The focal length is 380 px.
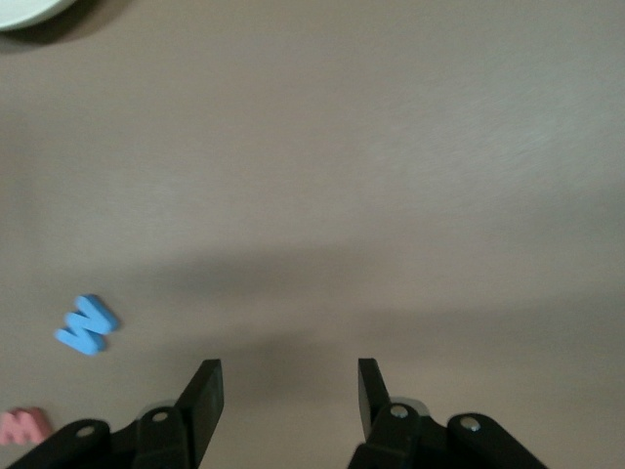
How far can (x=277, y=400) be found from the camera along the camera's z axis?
0.26 metres

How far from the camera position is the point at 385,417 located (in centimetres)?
11.0

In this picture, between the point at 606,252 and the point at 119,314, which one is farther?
the point at 119,314

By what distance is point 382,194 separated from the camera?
0.24 metres

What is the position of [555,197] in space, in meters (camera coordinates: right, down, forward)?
(0.149, -0.024, 0.232)

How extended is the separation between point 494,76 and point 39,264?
0.34 metres

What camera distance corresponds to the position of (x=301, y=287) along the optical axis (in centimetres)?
25.3

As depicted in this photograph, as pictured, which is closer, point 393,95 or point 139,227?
point 393,95

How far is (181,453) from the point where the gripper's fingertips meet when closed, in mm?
78

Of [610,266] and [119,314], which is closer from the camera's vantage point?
[610,266]

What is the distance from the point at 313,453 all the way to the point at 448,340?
12.2 cm

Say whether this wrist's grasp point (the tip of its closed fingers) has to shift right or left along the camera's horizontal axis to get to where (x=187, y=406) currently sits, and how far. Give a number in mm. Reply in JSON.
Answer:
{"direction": "left", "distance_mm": 30}

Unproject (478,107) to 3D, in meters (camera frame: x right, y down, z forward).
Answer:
(0.102, -0.080, 0.233)

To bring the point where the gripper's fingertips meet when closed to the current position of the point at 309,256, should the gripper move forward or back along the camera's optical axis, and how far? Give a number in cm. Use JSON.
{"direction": "forward", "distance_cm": 8.8}

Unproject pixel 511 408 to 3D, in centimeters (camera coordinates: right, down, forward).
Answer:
(12.8, 11.2, 24.3)

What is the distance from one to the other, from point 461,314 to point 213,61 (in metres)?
0.23

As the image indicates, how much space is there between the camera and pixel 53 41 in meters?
0.26

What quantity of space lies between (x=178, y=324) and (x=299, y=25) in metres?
0.22

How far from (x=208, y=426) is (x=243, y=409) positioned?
0.14m

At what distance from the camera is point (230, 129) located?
0.826 ft

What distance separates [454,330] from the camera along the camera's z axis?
0.24 metres

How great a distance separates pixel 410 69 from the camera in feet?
0.78

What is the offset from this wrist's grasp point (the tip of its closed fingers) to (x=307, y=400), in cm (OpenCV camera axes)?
(0.6, 5.3, 9.4)

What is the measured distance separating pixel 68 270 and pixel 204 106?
154 millimetres

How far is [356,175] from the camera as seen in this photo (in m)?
0.24
